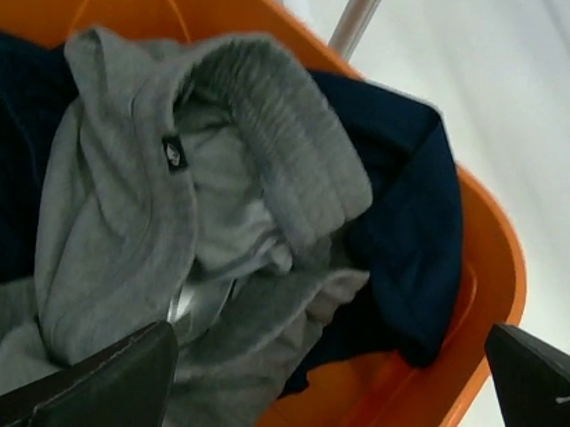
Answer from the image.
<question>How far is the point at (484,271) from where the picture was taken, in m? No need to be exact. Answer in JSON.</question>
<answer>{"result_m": 0.34}</answer>
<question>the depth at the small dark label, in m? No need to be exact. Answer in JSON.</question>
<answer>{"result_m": 0.27}</answer>
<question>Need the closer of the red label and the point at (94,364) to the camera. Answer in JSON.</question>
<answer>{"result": null}</answer>
